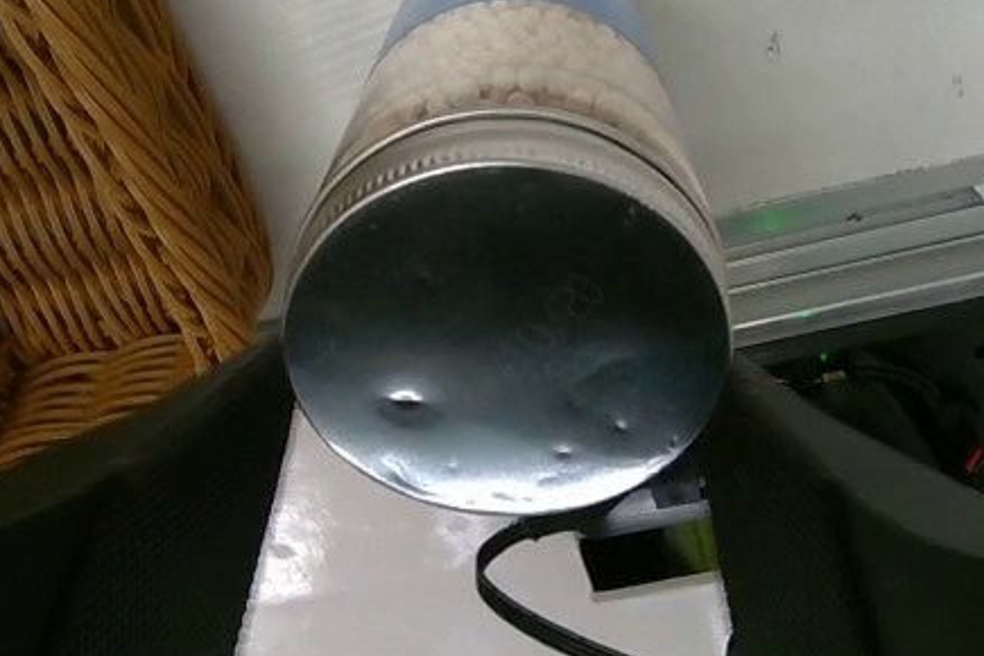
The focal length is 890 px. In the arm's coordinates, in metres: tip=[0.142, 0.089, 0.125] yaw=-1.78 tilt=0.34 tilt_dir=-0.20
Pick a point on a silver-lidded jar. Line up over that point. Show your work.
Silver-lidded jar: pixel (510, 335)
Where the gripper would land: (494, 358)
Gap right in the image: about 0.004 m
Gap up in the image: about 0.028 m
Image right, in the arm's axes = (cos(yaw), sin(yaw)) = (cos(-1.78), sin(-1.78)) = (-0.208, -0.978)
Image up, in the arm's axes = (-sin(yaw), cos(yaw)) = (0.978, -0.208)
Move = gap right * image right + gap up * image up = 0.004 * (-0.208, -0.978) + 0.028 * (0.978, -0.208) = (0.027, -0.010) m
Goal = tip + move = (0.142, 0.089) + (0.027, -0.010) = (0.169, 0.079) m
Length of the move = sqrt(0.027^2 + (-0.010)^2) = 0.029 m
Lined up already (within 0.02 m)? 0.029 >= 0.02, so no
